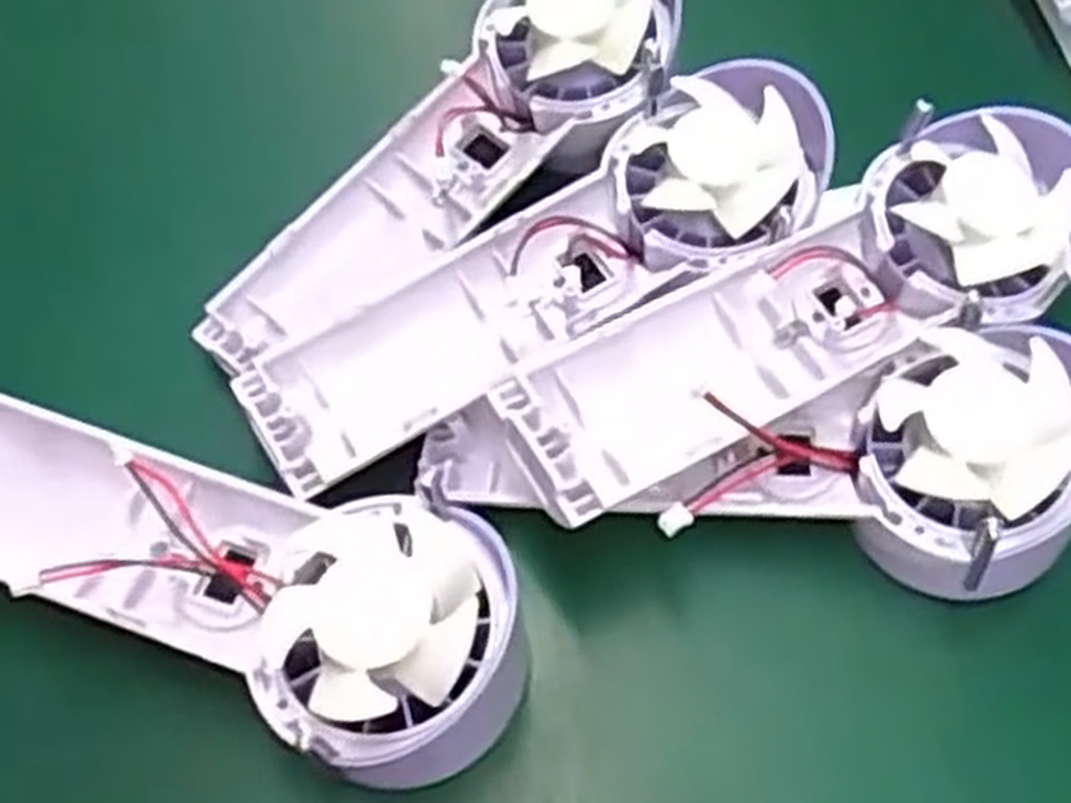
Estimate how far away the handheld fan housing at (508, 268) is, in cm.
32.1
